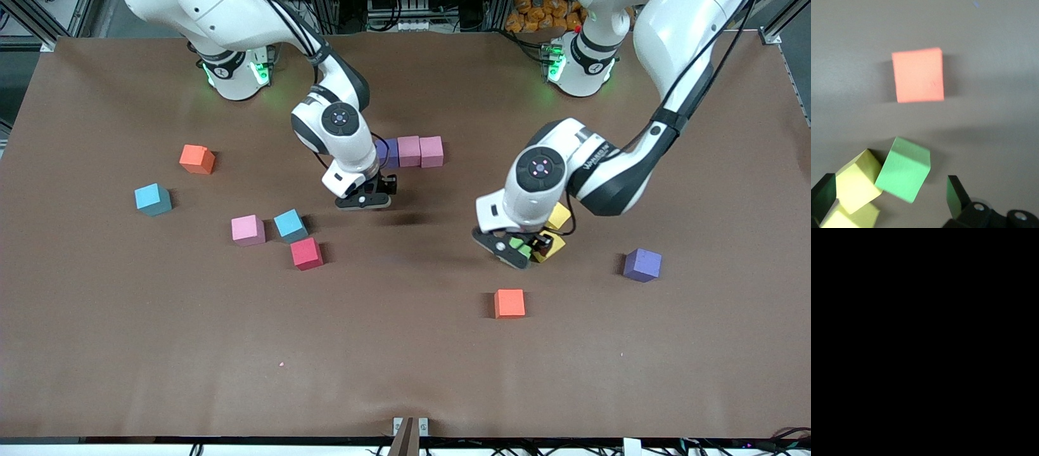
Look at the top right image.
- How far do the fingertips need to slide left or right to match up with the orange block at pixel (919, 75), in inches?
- 1.1 inches to the right
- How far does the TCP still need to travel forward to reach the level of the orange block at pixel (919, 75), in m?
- 0.081 metres
